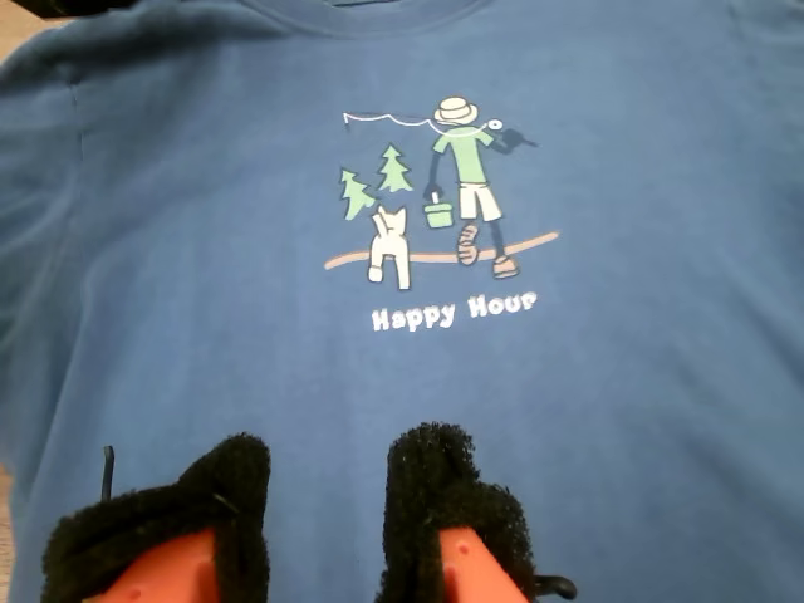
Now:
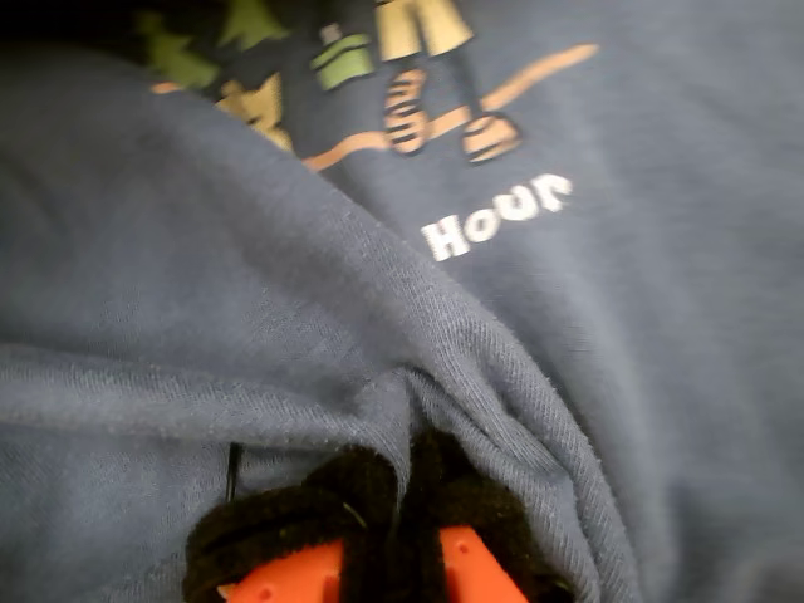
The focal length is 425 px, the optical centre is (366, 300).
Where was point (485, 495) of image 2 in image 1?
on the gripper
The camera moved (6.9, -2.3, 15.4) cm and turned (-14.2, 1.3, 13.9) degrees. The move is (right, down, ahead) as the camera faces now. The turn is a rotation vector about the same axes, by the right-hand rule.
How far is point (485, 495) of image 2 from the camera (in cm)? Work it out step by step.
In image 1: it moves with the camera, so can't triangulate
Depth ≈ 8.6 cm
